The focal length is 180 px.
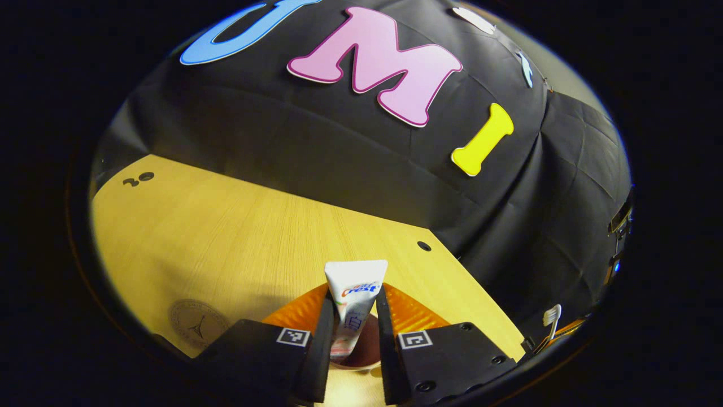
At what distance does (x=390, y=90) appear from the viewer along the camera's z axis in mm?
332

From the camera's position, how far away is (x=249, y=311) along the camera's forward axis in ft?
0.519

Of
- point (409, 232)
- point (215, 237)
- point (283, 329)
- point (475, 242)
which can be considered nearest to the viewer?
point (283, 329)

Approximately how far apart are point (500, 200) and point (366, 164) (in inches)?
25.12

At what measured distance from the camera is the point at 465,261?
0.723 meters

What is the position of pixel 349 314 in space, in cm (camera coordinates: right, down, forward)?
(-0.9, 8.9, 11.5)

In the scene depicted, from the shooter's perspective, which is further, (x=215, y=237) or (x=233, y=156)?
(x=233, y=156)

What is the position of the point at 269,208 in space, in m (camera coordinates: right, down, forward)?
(-0.205, 0.000, 0.370)

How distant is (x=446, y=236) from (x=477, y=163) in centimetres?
36.1

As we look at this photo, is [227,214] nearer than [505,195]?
Yes

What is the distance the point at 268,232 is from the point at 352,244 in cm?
17.9

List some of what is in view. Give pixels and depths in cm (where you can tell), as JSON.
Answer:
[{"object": "white toothpaste tube", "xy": [355, 293], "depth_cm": 11.2}, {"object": "round coaster", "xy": [197, 330]}, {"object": "beige cup", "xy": [366, 351]}]

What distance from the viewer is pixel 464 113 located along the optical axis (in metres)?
0.388

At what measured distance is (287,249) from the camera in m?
0.292

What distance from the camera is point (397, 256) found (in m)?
0.420

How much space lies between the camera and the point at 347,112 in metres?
0.355

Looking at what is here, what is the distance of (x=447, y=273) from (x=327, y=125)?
53.4 cm

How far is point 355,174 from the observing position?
46.6 centimetres
